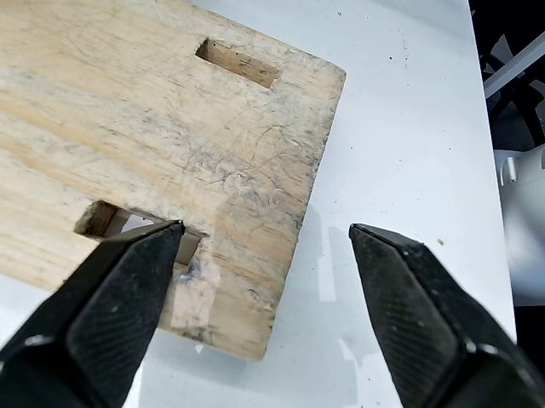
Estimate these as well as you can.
Quick one: depth of the spot at pixel [486, 257], in cm? Leave out the unit.
15.0

Distance of the spot at pixel [339, 370] from the lens, in cm? Leave out the unit.
11.0

Say the depth of the spot at pixel [198, 377]. Use cm. Leave out the unit.
9.8

